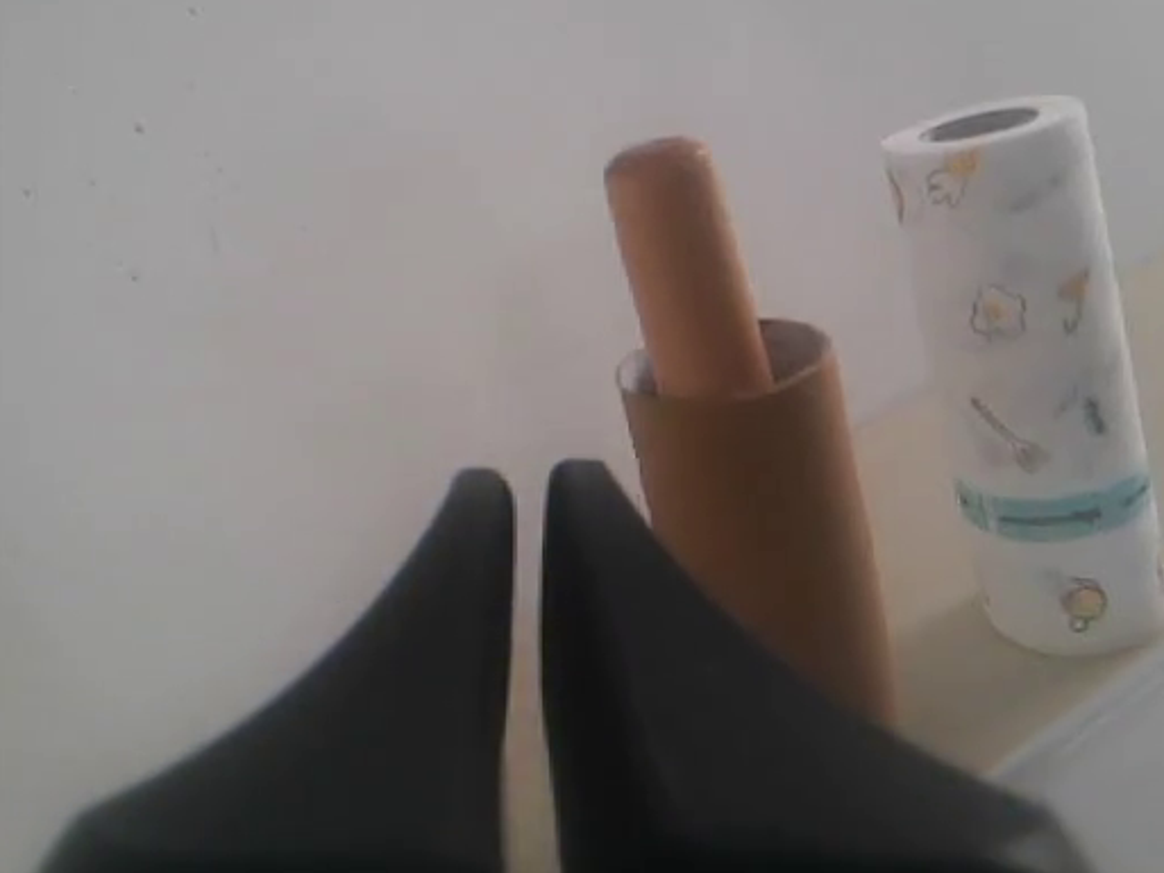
Report the longest visible dimension of the printed paper towel roll. (in meters) Reply in plain English.

It's 0.249m long.

Give me the range from the camera to the long brown hollow cardboard tube near (x=749, y=479). (in meters) Reply in plain English.

0.241m, roughly.

Distance of the printed paper towel roll from the lens in meters? Reply in plain English.

Close to 0.455m.

